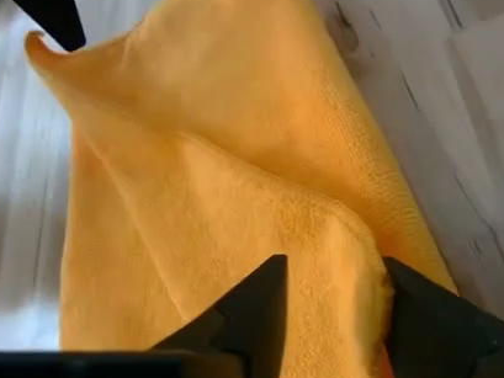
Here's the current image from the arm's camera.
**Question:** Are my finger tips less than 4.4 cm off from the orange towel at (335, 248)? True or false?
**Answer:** true

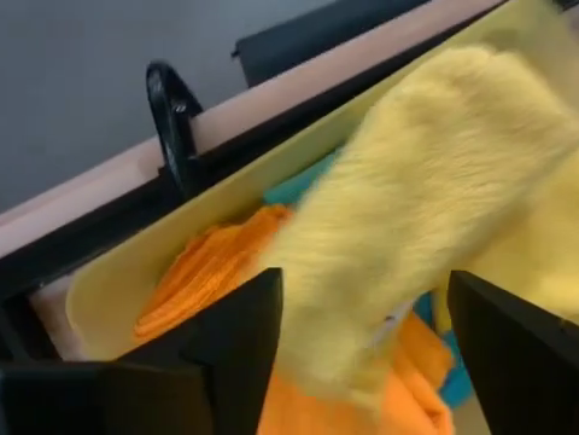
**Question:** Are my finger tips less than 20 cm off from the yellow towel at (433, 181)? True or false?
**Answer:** true

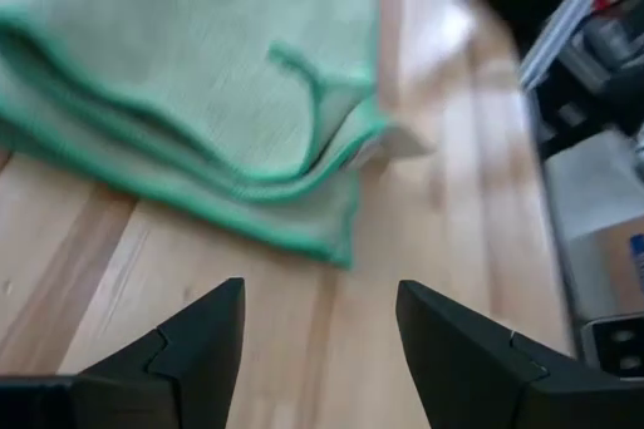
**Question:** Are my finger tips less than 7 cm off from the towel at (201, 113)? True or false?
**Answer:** false

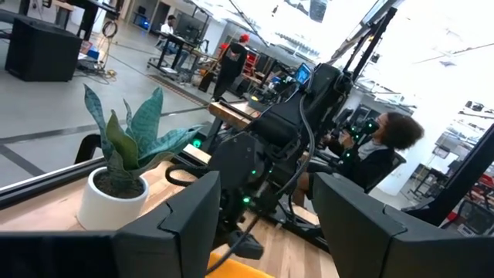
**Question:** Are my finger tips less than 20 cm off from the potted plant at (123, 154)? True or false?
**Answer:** false

